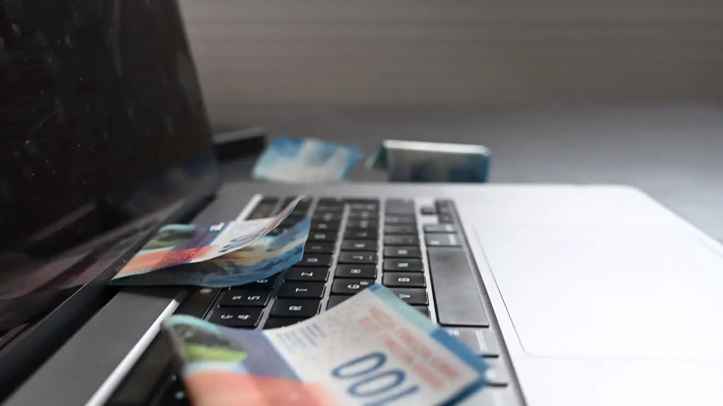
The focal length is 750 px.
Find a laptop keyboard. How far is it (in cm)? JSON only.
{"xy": [360, 266], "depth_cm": 30.6}
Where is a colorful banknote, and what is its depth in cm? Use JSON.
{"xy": [232, 264], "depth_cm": 29.5}
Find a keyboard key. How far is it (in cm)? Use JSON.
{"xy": [454, 288], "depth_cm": 28.6}
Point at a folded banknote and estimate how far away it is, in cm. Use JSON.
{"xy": [201, 243], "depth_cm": 30.9}
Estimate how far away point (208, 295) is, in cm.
28.1
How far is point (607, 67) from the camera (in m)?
0.70
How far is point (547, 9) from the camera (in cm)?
69.2
